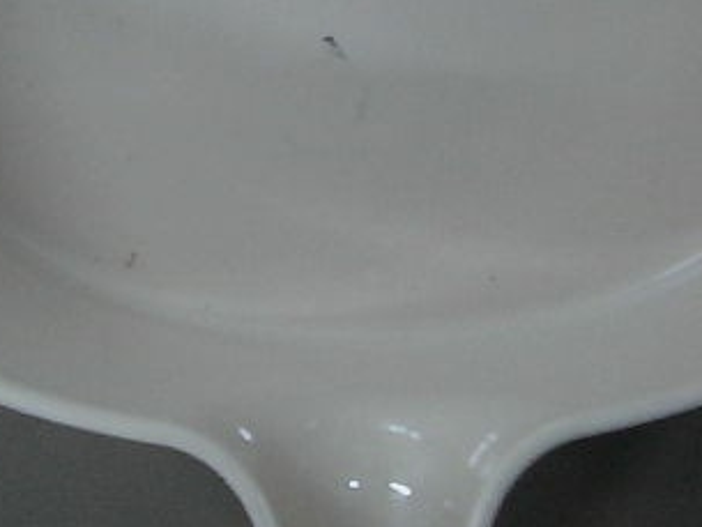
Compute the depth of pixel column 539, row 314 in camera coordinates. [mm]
192 millimetres
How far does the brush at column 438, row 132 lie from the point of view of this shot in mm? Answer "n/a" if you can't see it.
n/a
